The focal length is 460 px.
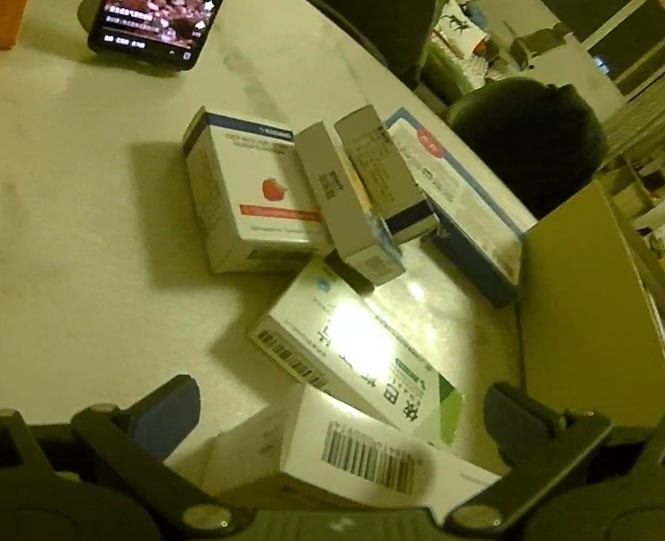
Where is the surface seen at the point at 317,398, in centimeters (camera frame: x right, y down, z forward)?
(-0.5, 3.8, 13.4)

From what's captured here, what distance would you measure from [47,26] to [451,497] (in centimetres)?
33.5

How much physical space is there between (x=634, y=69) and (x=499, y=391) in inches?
210.16

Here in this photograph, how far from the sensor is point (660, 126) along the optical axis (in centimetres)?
384.4

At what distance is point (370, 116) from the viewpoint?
0.274 metres

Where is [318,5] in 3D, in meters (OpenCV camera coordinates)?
(-0.041, -0.707, 1.084)

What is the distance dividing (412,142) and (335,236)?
0.194m

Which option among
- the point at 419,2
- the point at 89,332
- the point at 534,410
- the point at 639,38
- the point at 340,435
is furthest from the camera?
the point at 639,38

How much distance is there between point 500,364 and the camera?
32.8 cm

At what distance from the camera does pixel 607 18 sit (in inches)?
143.46

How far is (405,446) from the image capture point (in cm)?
14.4

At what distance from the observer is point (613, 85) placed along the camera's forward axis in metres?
3.956

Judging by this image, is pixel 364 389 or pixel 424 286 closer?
pixel 364 389

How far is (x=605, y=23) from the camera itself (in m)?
3.683

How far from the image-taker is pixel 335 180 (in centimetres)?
23.5

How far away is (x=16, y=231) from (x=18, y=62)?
0.117m

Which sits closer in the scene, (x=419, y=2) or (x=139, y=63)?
(x=139, y=63)
